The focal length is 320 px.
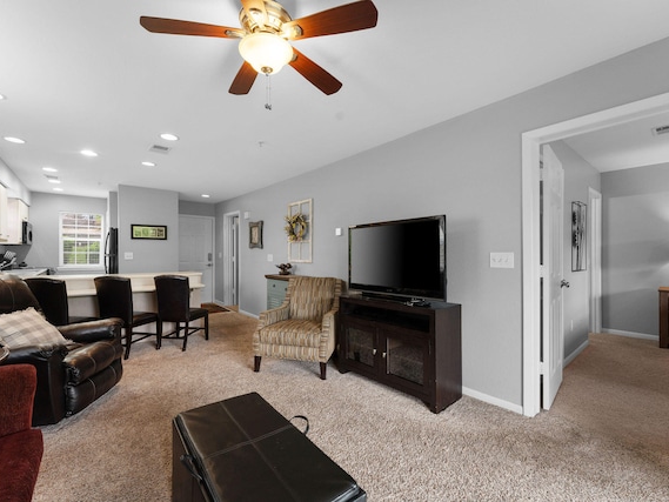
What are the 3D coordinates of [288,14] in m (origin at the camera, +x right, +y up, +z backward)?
(-0.21, 1.10, -1.46)

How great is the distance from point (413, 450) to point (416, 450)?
0.8 inches

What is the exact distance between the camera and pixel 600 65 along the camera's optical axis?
2.01 metres

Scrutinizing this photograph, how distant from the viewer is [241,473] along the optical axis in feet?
3.41

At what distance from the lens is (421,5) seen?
151cm

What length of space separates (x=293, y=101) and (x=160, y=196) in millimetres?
4356

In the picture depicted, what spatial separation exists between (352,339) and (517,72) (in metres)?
2.47

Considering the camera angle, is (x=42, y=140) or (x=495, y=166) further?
(x=42, y=140)

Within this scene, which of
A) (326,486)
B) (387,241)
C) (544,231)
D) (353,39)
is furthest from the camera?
(387,241)

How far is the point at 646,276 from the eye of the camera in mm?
4334

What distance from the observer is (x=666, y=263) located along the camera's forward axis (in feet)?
13.8

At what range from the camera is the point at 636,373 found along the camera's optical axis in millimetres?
3128

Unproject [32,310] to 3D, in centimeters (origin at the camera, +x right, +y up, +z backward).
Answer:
(-230, -46, -236)

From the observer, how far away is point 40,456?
1.20 meters

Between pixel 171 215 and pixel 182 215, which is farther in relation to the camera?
pixel 182 215

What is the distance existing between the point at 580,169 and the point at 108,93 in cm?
490

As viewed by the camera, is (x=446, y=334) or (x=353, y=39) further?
(x=446, y=334)

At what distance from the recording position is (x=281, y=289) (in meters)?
4.43

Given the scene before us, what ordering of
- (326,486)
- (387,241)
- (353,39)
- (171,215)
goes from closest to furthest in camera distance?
1. (326,486)
2. (353,39)
3. (387,241)
4. (171,215)

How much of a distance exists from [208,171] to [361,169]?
7.55ft

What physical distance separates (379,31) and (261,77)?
853mm

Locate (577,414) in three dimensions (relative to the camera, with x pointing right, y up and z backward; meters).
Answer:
(1.79, -1.20, -2.34)

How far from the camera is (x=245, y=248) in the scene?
6145mm
